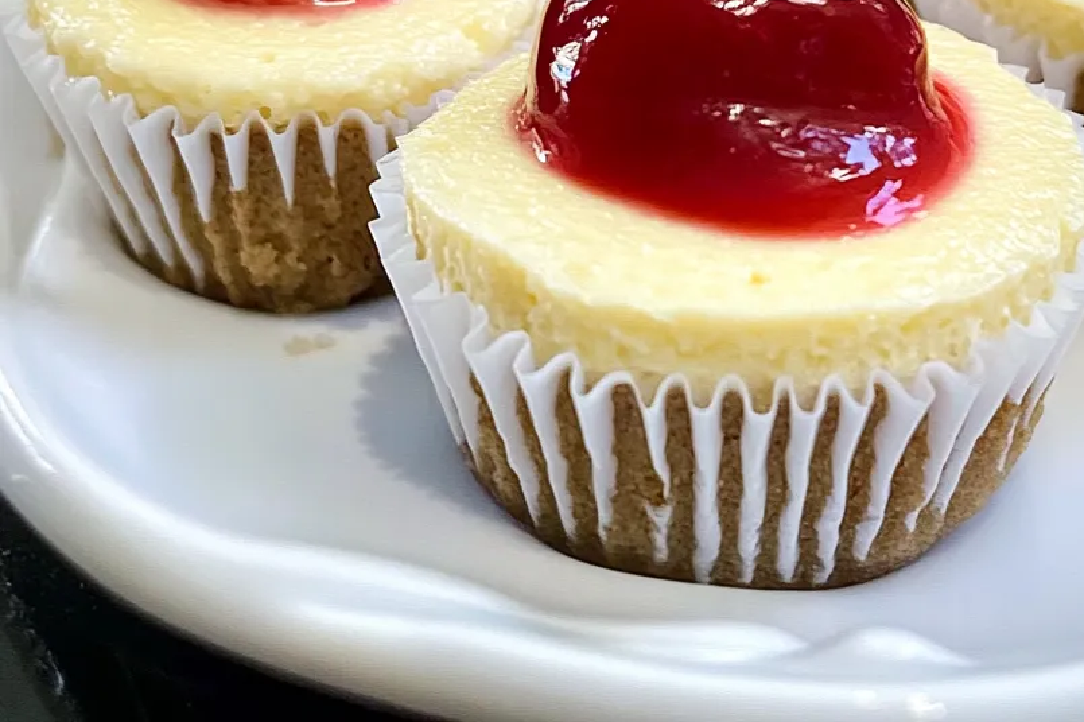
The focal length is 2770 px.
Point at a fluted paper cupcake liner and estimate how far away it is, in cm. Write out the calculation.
Pixel: (733, 449)
Edges: (457, 438), (1036, 422)
Span in the image = √((1036 - 457)² + (438 - 422)²) = 579 px
True span ≈ 3.6 cm
Distance = focal length · true span / span in the image = 2770 · 3.6 / 579 = 17.2 cm
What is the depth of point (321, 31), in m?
0.189
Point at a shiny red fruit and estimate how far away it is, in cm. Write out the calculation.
Pixel: (741, 76)
Edges: (547, 10), (968, 150)
Span in the image = √((968 - 547)² + (150 - 10)²) = 444 px
True span ≈ 2.7 cm
Distance = focal length · true span / span in the image = 2770 · 2.7 / 444 = 16.8 cm
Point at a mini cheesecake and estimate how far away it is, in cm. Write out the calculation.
Pixel: (745, 257)
Edges: (376, 191), (1076, 323)
Span in the image = √((1076 - 376)² + (323 - 191)²) = 712 px
True span ≈ 4.4 cm
Distance = focal length · true span / span in the image = 2770 · 4.4 / 712 = 17.1 cm
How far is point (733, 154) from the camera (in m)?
0.167
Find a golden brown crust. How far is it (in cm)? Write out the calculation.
Pixel: (678, 499)
Edges: (478, 478), (991, 490)
Span in the image = √((991 - 478)² + (490 - 478)²) = 513 px
True span ≈ 3.2 cm
Distance = focal length · true span / span in the image = 2770 · 3.2 / 513 = 17.3 cm
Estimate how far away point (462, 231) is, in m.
0.168
